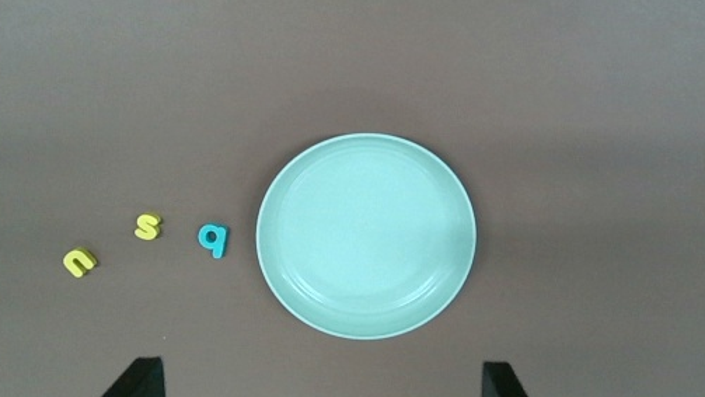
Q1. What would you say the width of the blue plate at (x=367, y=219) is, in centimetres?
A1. 20 centimetres

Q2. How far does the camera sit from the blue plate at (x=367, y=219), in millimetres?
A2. 508 millimetres

